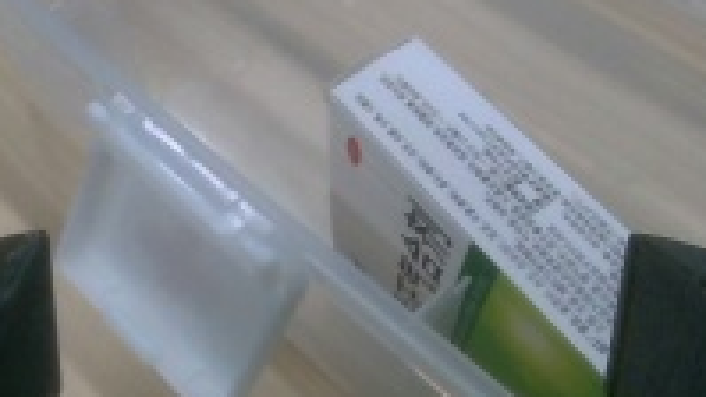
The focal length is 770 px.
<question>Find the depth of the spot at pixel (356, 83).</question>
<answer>Close to 18.3 centimetres.</answer>
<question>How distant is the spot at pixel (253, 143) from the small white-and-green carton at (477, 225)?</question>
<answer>My estimate is 14.2 centimetres.</answer>
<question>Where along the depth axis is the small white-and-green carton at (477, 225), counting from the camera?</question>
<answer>16.4 centimetres, roughly.</answer>
